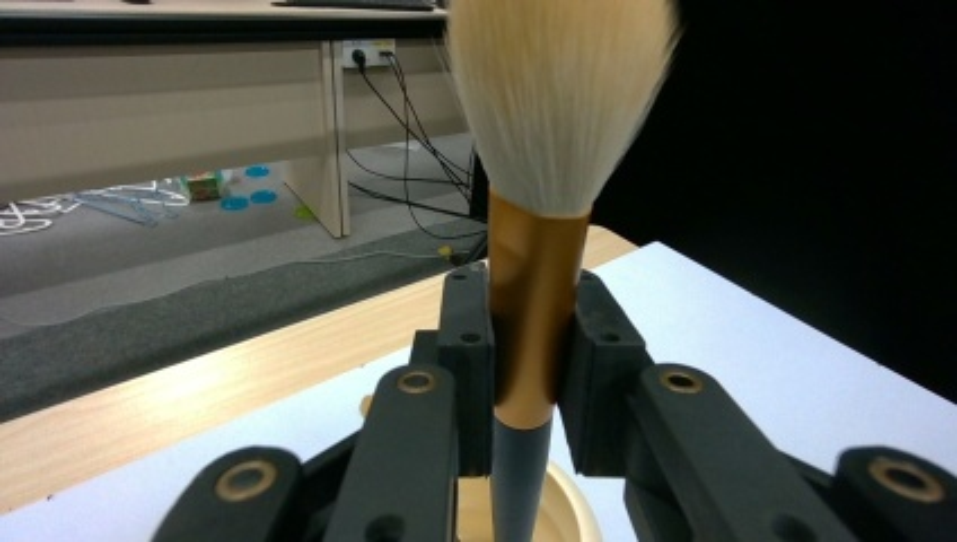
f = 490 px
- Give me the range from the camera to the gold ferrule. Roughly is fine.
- Somewhere near 8 cm.
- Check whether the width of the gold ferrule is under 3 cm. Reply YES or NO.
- YES.
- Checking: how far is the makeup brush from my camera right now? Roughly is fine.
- I'd estimate 6 cm.
